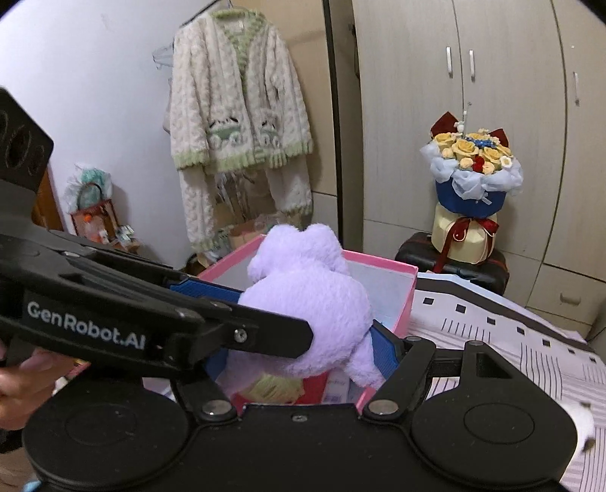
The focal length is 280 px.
1. Tell me if the point at (311, 306) is nearer to the camera than 0.08 meters. True or false?
false
2. Judging from the image, how far is the point at (311, 306) from the point at (439, 205)? Reply in plain English.
Straight-line distance, the point at (311, 306) to the point at (439, 205): 0.735 meters.
3. Tell me the distance from the viewpoint to the point at (439, 205). Use a full sentence.
The point at (439, 205) has a depth from the camera of 0.723 meters.
4. I'd like to know which is nearer the camera: the point at (449, 318) or the point at (351, 159). Use a full sentence.
From the camera's viewpoint, the closer of the point at (449, 318) and the point at (351, 159) is the point at (449, 318).
5. quick check: the point at (350, 59) or the point at (257, 212) closer to cam? Use a full sentence.
Out of the point at (350, 59) and the point at (257, 212), closest to the camera is the point at (350, 59).
